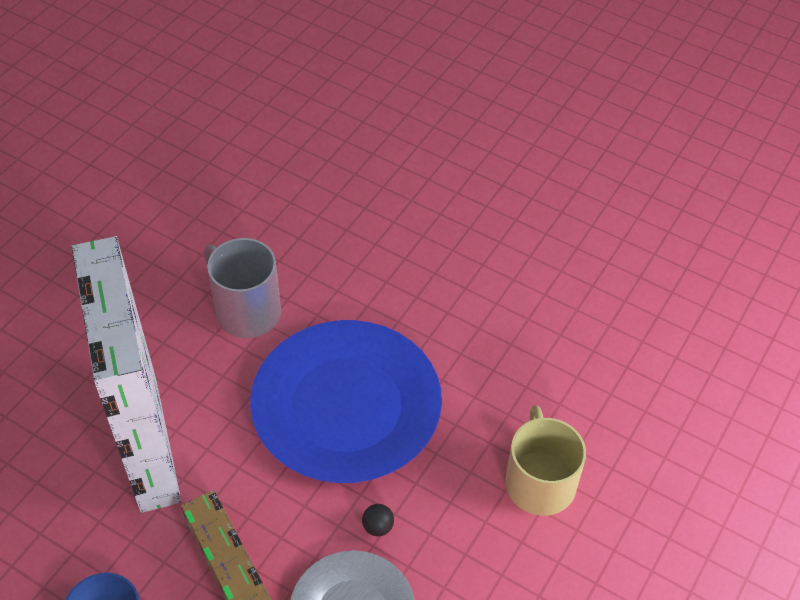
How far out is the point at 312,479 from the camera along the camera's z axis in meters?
1.507

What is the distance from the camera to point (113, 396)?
1.264 m

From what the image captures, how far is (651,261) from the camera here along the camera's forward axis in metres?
1.730

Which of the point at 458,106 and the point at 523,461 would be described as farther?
the point at 458,106

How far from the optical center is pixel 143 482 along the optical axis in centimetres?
142.0

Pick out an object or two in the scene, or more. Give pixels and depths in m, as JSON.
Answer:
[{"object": "ball", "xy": [378, 520], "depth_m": 1.433}, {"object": "mug", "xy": [244, 272], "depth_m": 1.660}]

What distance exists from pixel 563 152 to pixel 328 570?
2.585ft

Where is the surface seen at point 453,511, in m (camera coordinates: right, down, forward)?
(0.067, 0.266, 1.483)

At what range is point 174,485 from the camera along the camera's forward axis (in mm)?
1446

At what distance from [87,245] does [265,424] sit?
0.347 m

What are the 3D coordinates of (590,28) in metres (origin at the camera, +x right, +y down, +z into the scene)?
(0.328, -0.468, 2.037)

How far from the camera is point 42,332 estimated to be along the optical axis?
64.47 inches

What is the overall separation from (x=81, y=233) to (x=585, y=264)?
74.3 cm

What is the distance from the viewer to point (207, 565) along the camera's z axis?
1435 mm

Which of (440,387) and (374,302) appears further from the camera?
(374,302)

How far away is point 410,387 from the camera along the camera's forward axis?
1582 millimetres

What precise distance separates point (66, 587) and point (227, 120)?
80.0 centimetres

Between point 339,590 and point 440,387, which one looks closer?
point 339,590
